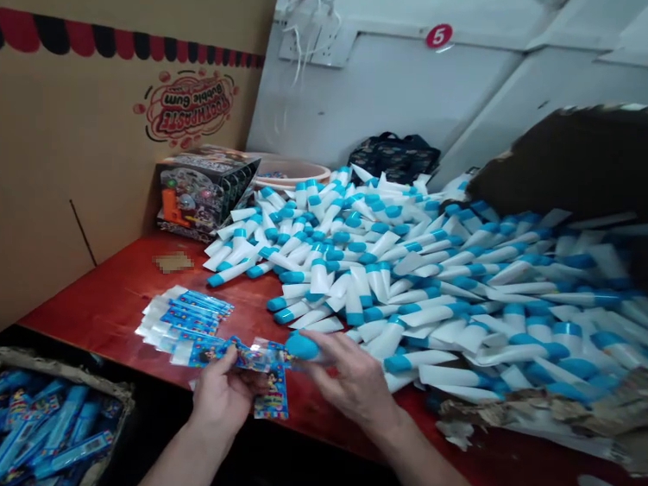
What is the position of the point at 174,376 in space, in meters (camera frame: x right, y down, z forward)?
(-0.197, 0.242, 0.313)

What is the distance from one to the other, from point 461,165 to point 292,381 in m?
0.840

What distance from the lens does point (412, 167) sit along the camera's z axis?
86.5 cm

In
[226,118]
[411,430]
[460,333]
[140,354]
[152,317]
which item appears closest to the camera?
[411,430]

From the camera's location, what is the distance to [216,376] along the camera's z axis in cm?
27.8

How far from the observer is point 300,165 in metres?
0.954

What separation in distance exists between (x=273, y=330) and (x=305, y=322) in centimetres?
5.7

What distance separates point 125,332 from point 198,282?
168 mm

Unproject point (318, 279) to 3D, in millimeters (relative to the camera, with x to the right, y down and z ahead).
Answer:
(-11, 87, 501)

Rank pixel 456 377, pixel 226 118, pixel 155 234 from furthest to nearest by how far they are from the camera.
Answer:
pixel 226 118 → pixel 155 234 → pixel 456 377

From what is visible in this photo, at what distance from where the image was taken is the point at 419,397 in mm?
424

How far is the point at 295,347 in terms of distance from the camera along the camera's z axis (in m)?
0.290

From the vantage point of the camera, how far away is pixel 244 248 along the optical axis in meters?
0.559

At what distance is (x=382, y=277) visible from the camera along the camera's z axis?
57.0 centimetres

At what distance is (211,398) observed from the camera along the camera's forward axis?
254 mm

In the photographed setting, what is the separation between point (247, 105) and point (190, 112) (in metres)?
0.342

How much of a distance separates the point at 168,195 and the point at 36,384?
1.723ft

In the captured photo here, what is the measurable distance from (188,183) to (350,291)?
0.407 m

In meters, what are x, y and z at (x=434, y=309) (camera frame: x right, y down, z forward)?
(0.173, 0.146, 0.506)

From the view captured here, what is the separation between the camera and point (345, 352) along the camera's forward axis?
0.290 m

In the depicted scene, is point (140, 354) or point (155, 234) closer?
point (140, 354)

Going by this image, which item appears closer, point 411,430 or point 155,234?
point 411,430

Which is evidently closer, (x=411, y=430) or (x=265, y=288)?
(x=411, y=430)
